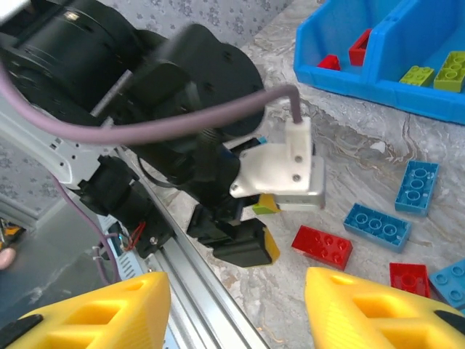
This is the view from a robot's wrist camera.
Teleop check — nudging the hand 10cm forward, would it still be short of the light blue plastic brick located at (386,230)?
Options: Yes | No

Yes

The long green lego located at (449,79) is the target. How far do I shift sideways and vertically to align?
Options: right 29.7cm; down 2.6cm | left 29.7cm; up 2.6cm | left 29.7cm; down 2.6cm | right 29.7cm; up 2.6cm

right 29.7cm; up 2.6cm

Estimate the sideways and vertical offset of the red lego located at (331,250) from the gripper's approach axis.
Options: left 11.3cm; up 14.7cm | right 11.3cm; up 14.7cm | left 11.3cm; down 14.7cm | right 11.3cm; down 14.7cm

right 11.3cm; down 14.7cm

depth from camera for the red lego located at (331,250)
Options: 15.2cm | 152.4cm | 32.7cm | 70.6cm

32.7cm

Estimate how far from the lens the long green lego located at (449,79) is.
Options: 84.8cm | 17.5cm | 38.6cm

38.6cm

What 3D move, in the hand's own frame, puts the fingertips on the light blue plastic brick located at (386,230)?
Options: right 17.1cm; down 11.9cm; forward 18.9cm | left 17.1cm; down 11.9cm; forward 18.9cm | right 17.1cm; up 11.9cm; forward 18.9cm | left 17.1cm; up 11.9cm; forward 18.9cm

right 17.1cm; down 11.9cm; forward 18.9cm

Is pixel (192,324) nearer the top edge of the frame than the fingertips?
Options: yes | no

no

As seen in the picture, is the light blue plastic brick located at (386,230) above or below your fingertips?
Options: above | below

above

